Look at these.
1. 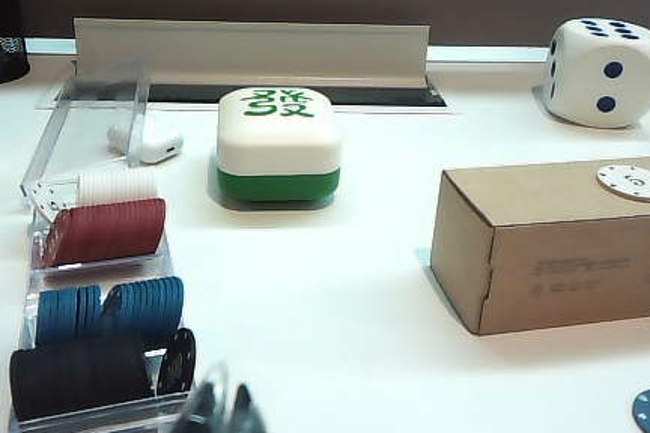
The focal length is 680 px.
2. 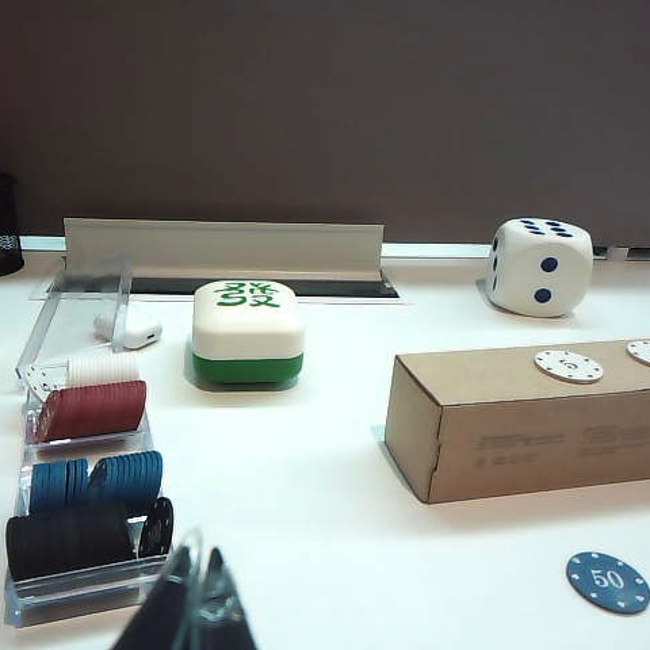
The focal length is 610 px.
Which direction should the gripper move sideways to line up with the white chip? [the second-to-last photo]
right
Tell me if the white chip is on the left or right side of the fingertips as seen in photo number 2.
right
